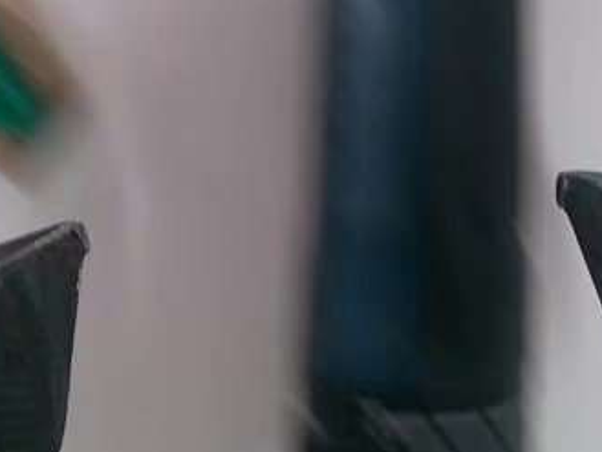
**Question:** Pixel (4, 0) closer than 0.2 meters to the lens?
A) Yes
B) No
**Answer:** A

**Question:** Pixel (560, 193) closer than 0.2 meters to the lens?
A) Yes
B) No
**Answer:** A

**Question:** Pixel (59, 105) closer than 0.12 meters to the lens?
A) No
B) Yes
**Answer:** A

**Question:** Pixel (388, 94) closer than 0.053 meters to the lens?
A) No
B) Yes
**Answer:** A

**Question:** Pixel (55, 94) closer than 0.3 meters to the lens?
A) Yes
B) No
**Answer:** A

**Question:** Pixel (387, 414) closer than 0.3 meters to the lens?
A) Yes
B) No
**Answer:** A

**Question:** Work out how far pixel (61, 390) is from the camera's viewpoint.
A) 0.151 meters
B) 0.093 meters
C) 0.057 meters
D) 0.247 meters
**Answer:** B

